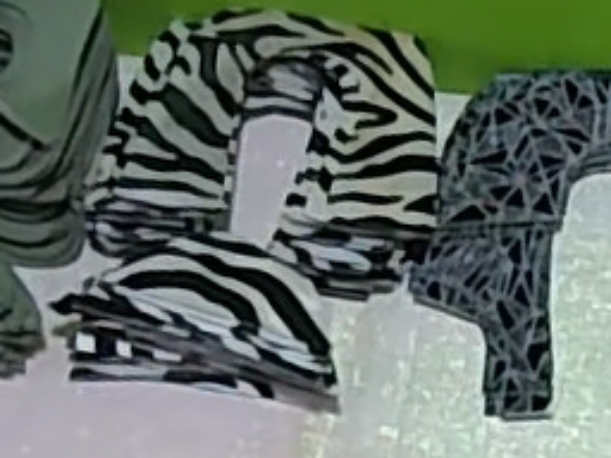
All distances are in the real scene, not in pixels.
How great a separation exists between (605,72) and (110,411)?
0.994 feet

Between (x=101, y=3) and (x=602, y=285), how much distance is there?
0.980 feet

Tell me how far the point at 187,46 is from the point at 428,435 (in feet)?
0.81

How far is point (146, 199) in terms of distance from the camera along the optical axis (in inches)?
27.12

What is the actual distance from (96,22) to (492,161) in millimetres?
216

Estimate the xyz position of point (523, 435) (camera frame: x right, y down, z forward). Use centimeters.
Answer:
(10.1, 9.5, 63.6)

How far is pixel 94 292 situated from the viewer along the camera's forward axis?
64.1cm

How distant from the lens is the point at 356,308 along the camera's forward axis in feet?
2.22

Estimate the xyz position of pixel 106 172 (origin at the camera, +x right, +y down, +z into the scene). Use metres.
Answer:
(-0.098, -0.028, 0.702)

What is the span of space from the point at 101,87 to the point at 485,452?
0.27 meters

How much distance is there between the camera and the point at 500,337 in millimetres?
659

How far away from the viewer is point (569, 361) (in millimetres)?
648

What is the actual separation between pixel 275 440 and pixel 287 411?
0.052 feet

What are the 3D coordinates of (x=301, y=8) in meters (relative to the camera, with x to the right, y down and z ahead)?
(-0.002, -0.117, 0.734)

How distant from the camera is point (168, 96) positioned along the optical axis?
716mm

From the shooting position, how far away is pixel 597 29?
0.70 meters

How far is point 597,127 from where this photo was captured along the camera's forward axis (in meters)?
0.70

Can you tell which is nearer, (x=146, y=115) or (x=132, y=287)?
(x=132, y=287)

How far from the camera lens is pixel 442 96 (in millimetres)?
720
